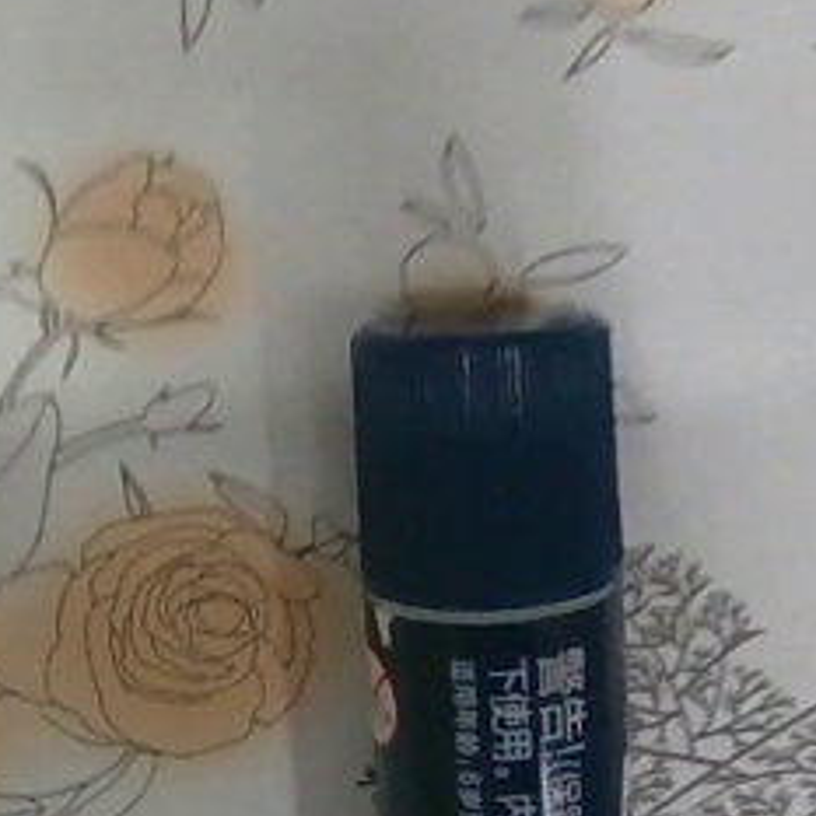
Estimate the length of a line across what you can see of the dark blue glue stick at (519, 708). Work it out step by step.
Physical span: about 2.3 cm
Edge pixels: (377, 716), (621, 703)
Span in the image = sqrt((621 - 377)^2 + (716 - 703)^2) = 244 px
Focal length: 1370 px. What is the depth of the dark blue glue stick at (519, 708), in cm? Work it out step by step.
Distance from the camera = focal length * physical span / span in the image = 1370 * 2.3 / 244 = 12.9 cm
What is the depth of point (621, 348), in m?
0.148
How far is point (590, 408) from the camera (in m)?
0.131
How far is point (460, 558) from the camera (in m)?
0.125
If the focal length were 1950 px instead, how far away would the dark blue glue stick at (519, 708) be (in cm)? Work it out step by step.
Distance from the camera = focal length * physical span / span in the image = 1950 * 2.3 / 244 = 18.4 cm
